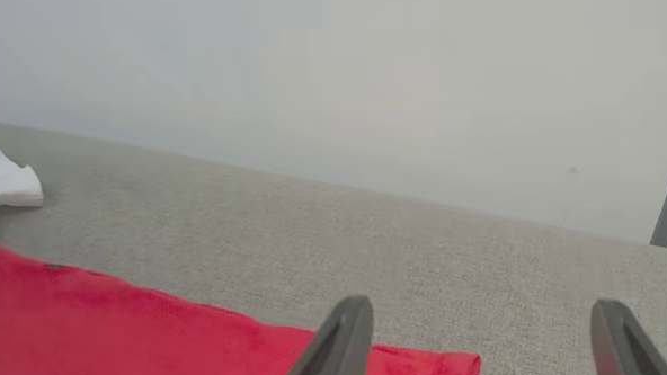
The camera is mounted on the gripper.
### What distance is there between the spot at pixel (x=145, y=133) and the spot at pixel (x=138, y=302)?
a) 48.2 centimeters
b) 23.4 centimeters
a)

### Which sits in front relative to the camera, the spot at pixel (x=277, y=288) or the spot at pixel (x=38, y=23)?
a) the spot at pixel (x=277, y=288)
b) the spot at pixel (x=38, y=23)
a)

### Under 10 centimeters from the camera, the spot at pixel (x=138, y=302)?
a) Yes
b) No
b)

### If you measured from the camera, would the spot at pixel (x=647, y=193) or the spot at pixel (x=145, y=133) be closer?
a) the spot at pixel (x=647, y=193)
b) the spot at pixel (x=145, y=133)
a)

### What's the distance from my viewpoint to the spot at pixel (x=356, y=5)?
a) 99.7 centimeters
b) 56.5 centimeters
b)

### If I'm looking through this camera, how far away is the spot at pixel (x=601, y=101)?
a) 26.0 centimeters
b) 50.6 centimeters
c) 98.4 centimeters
b)

